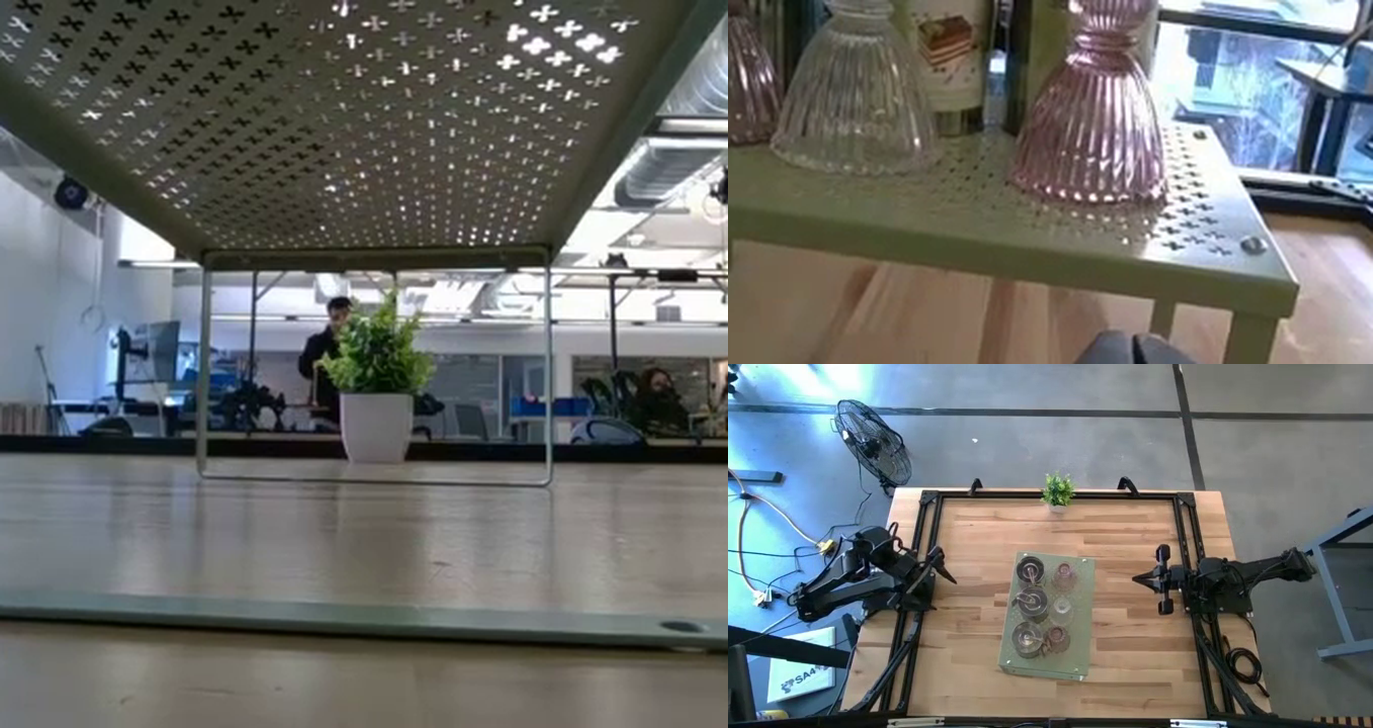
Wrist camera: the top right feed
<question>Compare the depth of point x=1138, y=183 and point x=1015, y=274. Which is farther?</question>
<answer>point x=1138, y=183</answer>
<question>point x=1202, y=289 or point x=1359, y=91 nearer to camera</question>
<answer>point x=1202, y=289</answer>
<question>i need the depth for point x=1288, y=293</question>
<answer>20 cm</answer>
